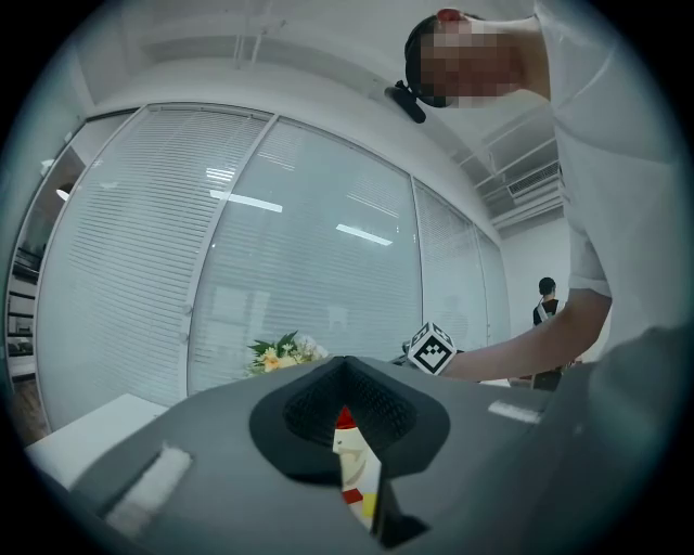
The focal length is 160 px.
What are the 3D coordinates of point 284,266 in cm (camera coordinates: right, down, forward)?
(-25.5, -4.1, 63.0)

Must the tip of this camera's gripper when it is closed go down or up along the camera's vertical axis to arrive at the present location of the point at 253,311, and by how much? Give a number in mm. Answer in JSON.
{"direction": "down", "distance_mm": 76}

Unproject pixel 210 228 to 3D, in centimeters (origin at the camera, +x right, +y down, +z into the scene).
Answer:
(-53.2, -18.7, 51.1)

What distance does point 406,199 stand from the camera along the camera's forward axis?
107.9cm

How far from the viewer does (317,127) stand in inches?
33.65

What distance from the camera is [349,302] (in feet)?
2.371

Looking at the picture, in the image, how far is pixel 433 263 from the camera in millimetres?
1053

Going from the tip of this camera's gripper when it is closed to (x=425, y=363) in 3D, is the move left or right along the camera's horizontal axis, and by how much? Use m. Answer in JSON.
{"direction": "right", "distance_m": 0.127}

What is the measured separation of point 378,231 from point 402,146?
3.726ft

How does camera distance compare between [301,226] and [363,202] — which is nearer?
[301,226]

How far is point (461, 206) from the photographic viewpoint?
1566 mm

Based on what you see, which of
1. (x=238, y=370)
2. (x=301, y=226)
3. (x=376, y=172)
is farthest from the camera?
(x=376, y=172)

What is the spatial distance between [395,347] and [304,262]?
23.90 inches

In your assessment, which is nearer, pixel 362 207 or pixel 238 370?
pixel 238 370

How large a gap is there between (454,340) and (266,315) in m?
1.202

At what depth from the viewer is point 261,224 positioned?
61.8cm

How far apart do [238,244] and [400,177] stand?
120.0 centimetres

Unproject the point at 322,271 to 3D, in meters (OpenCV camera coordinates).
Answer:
(-0.111, -0.021, 0.696)

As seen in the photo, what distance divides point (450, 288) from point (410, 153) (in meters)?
1.328

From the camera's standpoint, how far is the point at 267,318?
1.847 feet

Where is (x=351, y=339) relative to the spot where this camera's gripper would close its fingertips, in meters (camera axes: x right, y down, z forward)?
(0.008, 0.226, 0.580)

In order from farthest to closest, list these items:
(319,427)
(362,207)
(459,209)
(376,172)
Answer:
(459,209)
(376,172)
(362,207)
(319,427)

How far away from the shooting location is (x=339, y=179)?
0.849 m

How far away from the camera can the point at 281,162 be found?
0.712 m

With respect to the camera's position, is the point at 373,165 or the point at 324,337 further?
the point at 373,165

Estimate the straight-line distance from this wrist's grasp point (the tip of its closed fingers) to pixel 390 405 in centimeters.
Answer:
5.1

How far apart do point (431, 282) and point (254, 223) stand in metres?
1.037
